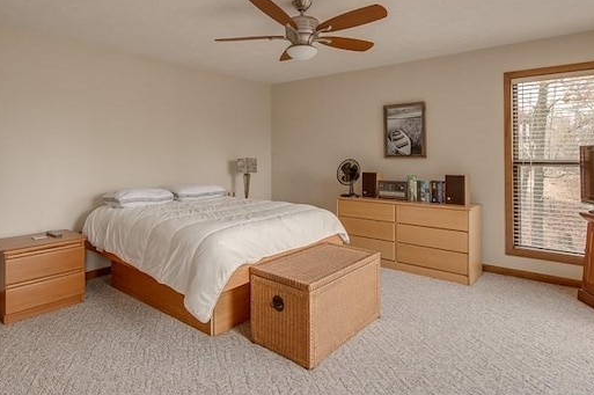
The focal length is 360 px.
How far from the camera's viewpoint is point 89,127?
12.2 ft

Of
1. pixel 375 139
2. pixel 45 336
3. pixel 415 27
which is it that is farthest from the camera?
pixel 375 139

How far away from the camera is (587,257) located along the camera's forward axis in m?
3.22

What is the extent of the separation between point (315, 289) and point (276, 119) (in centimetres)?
411

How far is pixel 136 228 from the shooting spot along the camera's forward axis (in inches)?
119

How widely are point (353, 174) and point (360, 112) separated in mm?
876

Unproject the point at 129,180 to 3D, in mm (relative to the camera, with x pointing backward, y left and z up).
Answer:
(-4120, 1946, 207)

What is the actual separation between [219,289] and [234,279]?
0.57 ft

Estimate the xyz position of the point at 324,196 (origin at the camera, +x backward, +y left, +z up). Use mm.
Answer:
(-5393, -413, 26)

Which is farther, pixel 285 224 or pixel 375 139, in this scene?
pixel 375 139

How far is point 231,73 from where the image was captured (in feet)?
16.4

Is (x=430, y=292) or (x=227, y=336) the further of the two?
(x=430, y=292)

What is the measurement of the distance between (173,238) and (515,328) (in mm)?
2651

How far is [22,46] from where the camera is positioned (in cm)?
323

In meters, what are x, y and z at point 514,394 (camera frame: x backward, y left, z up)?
(-2.01, -1.17, -1.05)

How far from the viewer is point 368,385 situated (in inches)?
81.7

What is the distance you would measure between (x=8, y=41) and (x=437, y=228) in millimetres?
4521

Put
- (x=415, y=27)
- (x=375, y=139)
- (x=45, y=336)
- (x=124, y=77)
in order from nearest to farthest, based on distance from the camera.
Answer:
1. (x=45, y=336)
2. (x=415, y=27)
3. (x=124, y=77)
4. (x=375, y=139)

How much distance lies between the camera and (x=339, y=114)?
16.7 feet

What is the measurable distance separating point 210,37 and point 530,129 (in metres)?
3.43

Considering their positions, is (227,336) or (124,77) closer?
(227,336)

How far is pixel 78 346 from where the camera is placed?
2448mm

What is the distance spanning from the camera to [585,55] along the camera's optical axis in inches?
133
